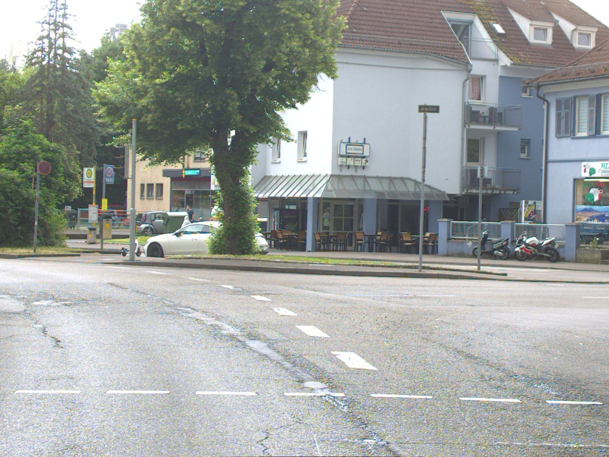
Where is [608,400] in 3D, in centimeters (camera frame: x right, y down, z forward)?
(255, 143, 1092)

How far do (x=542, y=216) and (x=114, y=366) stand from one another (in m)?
42.8

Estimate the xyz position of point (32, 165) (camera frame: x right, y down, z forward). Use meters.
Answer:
(-9.19, -2.11, 44.20)

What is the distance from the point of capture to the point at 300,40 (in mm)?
34037

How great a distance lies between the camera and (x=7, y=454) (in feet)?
25.6

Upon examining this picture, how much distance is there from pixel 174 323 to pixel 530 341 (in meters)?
4.50

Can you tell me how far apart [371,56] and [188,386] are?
4678 centimetres

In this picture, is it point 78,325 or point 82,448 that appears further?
point 78,325

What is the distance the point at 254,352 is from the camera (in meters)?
13.7

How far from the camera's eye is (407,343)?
15.0 m

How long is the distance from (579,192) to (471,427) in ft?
149

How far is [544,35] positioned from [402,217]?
11420 mm

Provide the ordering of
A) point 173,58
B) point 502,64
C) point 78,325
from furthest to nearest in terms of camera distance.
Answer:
1. point 502,64
2. point 173,58
3. point 78,325

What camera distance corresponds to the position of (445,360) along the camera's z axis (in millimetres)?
13488

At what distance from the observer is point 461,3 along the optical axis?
61855 millimetres

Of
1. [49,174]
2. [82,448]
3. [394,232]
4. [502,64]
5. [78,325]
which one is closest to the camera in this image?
[82,448]

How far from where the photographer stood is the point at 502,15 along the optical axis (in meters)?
62.3

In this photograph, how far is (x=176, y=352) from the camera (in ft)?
43.9

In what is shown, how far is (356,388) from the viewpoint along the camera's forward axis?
1106cm

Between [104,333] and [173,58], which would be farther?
[173,58]

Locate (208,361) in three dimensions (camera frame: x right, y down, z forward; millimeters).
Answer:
(-940, 1295, 12800)

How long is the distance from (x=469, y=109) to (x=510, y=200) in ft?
16.8

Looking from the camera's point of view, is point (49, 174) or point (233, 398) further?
point (49, 174)
